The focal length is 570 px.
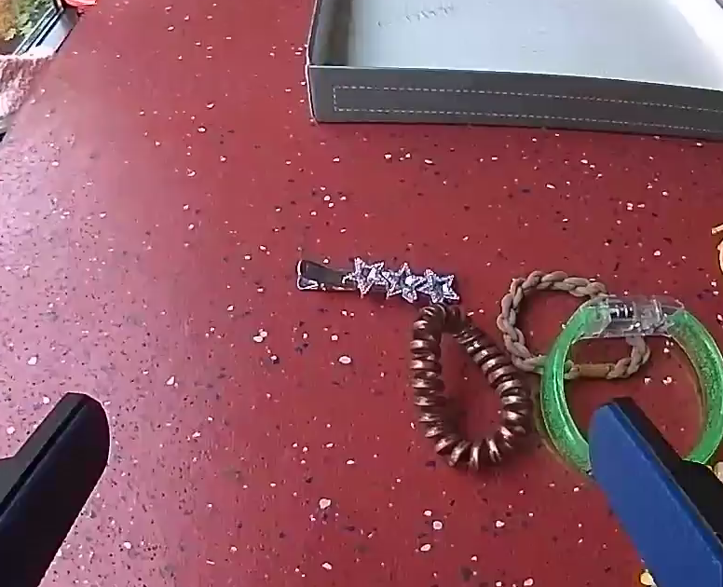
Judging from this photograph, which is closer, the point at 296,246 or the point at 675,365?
the point at 675,365

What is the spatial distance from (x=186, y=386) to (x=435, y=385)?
0.091m

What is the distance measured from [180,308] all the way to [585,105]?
0.716 feet

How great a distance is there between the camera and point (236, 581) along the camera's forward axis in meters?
0.165

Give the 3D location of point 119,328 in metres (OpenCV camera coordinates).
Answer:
(-0.098, 0.016, 0.219)

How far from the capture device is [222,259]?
23.9 cm

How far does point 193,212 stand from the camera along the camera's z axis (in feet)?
0.833

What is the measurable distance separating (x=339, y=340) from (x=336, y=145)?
110 mm

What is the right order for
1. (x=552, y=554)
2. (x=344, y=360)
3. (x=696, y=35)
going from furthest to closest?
(x=696, y=35) → (x=344, y=360) → (x=552, y=554)

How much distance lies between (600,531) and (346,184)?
18.3cm

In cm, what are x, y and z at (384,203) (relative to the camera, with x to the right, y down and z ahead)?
(1.0, -4.0, 25.6)

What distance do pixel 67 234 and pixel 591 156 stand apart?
0.262m

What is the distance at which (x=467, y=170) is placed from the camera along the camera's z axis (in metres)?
0.266

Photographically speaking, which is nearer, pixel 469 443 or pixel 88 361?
pixel 469 443

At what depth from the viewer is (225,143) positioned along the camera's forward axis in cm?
28.1

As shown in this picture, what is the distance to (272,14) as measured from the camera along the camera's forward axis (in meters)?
0.359

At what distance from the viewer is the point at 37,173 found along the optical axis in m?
0.271

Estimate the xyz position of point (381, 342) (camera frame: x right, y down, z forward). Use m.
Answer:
(0.008, 0.018, 0.216)

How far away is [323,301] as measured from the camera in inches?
8.93

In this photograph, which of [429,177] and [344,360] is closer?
[344,360]

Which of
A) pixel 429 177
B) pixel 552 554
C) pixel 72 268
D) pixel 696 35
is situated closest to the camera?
pixel 552 554

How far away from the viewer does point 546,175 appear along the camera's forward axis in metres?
0.264
